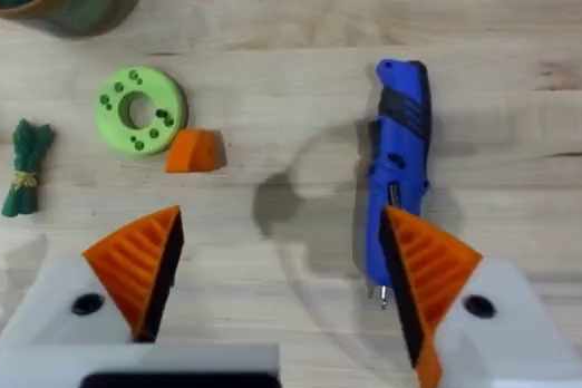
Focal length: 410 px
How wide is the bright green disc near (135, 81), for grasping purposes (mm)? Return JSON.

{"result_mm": 91}

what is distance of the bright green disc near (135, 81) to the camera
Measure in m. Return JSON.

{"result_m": 0.397}

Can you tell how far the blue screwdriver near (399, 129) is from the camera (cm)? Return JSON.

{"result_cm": 35.4}

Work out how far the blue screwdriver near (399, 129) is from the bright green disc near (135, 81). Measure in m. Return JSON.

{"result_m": 0.253}

